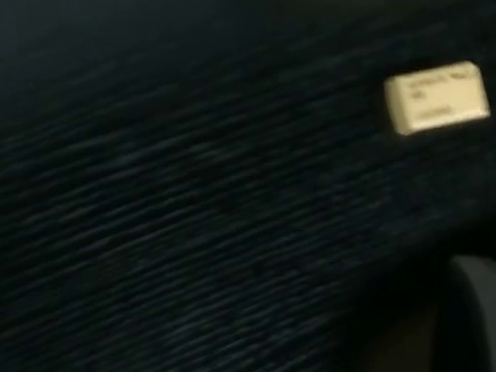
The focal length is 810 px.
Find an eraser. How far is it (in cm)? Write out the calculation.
Location: (438, 97)
Edges: (430, 69), (442, 124)
Apparent span = sqrt((442 - 430)^2 + (124 - 69)^2) = 56 px
Actual span: about 2.3 cm
Depth = focal length * actual span / apparent span = 810 * 2.3 / 56 = 33.3 cm
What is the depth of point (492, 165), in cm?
33.5
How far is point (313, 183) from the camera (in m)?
0.32
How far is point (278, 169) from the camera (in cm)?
32.3
